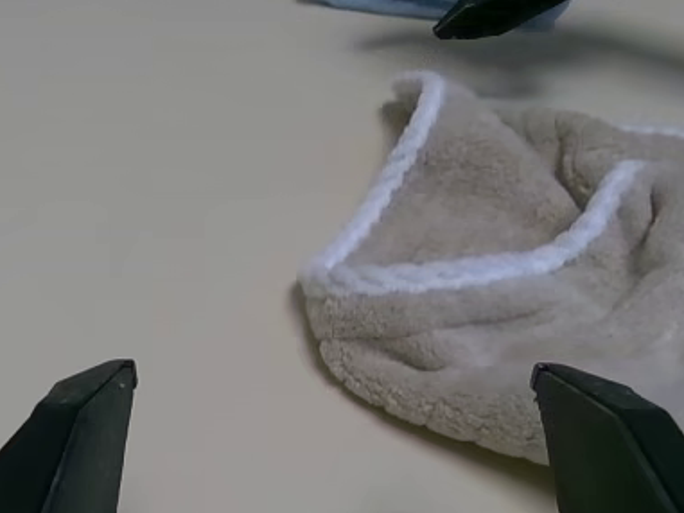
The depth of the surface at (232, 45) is 0.445 m.
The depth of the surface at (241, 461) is 0.188 m.
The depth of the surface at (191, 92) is 0.387 m.
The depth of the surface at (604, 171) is 0.297 m.
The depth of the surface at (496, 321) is 0.227 m.
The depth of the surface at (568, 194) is 0.291 m.
